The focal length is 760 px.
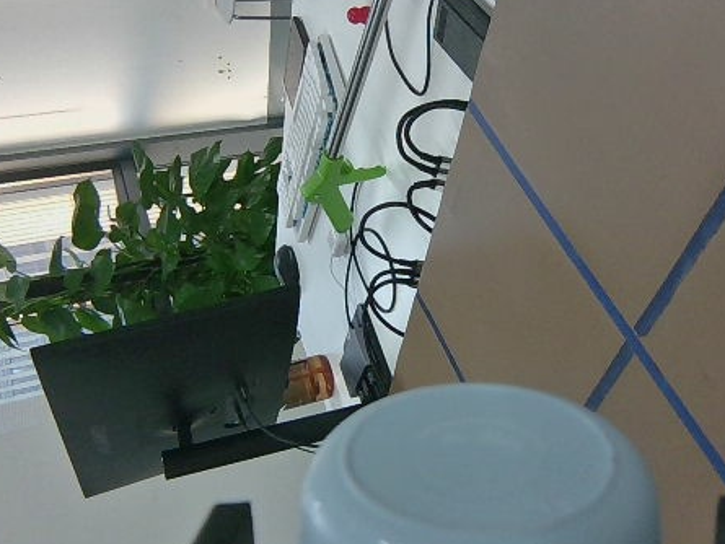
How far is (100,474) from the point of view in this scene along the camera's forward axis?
1.176 meters

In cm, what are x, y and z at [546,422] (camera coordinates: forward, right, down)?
(12.3, 3.0, 2.5)

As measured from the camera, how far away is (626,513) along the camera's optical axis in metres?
0.106

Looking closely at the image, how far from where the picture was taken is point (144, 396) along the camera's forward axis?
3.385 feet

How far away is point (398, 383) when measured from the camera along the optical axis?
2.890 feet

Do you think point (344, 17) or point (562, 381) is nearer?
point (562, 381)

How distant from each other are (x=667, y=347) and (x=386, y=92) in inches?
23.34

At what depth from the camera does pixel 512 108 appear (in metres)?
0.533

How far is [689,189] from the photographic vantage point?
0.386 metres

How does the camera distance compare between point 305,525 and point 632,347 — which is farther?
point 632,347

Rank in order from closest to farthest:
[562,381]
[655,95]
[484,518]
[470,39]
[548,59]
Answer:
[484,518] → [655,95] → [548,59] → [562,381] → [470,39]

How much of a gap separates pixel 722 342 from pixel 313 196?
636mm

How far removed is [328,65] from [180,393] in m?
0.503

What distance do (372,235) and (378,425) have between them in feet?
3.194

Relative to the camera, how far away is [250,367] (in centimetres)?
107.9

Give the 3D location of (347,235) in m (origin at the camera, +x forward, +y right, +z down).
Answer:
(1.185, -0.022, -0.057)

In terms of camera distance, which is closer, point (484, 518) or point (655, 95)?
point (484, 518)

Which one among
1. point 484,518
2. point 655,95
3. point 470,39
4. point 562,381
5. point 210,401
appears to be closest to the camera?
point 484,518

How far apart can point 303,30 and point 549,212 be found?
0.799m

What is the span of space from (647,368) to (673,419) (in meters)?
0.033

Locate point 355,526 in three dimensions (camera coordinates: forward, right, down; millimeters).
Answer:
(110, -1, 36)

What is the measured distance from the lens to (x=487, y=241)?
609 mm

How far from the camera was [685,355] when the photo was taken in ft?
1.366
